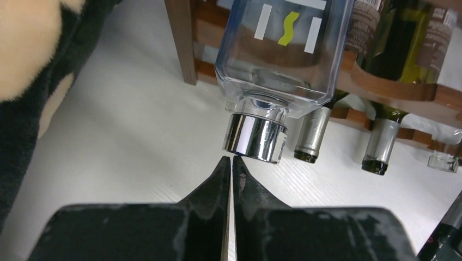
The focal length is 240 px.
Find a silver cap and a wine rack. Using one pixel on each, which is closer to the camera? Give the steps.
Silver cap: pixel (255, 136), depth ≈ 12.0 cm
Wine rack: pixel (430, 100), depth ≈ 17.8 cm
Comparison: 12.0 < 17.8
Closer: silver cap
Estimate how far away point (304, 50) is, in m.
0.112
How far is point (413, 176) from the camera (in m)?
0.342
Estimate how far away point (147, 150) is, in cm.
29.2
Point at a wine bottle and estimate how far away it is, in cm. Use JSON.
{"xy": [442, 248], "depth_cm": 33.9}
